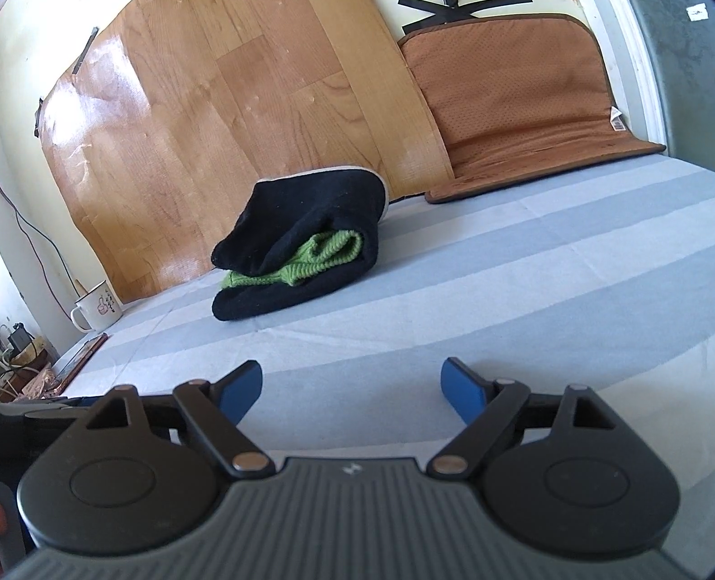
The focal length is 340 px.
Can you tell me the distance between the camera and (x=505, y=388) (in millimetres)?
90

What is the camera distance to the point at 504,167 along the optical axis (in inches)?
15.69

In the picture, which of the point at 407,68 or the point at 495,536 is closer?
the point at 495,536

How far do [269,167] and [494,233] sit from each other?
0.387 m

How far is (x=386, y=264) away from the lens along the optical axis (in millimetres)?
293

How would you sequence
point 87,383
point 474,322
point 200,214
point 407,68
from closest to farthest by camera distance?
point 474,322, point 87,383, point 407,68, point 200,214

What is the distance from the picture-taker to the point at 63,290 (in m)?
0.654

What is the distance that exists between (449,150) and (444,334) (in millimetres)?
365

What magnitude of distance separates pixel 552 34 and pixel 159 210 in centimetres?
76.7

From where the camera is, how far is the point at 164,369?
0.935ft

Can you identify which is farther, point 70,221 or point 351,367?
point 70,221

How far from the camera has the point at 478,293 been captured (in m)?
0.203

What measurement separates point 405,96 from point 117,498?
515 mm

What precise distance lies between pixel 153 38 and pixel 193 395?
64.6 centimetres

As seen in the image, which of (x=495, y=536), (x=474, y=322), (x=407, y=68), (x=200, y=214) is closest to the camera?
(x=495, y=536)

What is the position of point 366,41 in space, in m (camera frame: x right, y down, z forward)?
(0.014, -0.365, 0.397)

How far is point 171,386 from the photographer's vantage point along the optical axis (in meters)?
0.251

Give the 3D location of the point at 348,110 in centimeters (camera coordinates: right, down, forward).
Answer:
(-1.3, -26.8, 45.3)

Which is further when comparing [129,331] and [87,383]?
[129,331]

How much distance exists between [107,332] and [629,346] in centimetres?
73.7

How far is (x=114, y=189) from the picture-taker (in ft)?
1.750

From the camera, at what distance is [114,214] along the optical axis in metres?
0.564

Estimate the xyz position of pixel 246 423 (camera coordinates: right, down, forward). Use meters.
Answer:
(-0.065, 0.078, 0.179)
